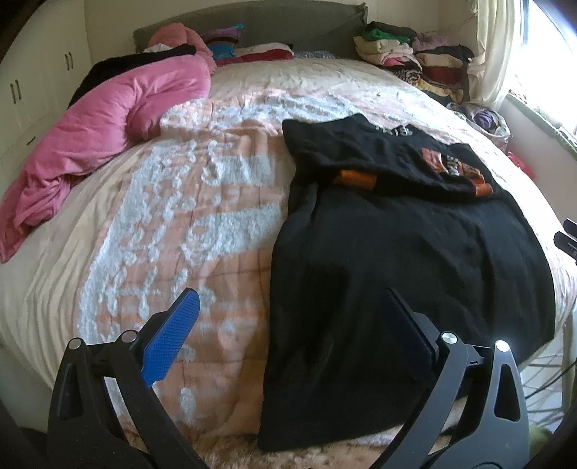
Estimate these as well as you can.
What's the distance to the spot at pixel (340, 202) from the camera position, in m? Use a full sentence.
Looking through the camera, the spot at pixel (340, 202) is about 0.226 metres away.
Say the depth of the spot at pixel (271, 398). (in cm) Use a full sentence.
Along the camera's viewing axis, the spot at pixel (271, 398) is 11.6 centimetres out.
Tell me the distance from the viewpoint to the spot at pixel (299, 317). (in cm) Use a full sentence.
From the lens, the spot at pixel (299, 317) is about 14.9 centimetres away.
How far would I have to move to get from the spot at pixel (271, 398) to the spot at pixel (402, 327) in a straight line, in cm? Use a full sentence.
A straight line from the spot at pixel (271, 398) to the spot at pixel (402, 327) would be 10.0 centimetres long.
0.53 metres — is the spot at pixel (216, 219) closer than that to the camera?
yes
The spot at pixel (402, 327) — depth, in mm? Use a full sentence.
The spot at pixel (402, 327) has a depth from the camera of 77 millimetres.
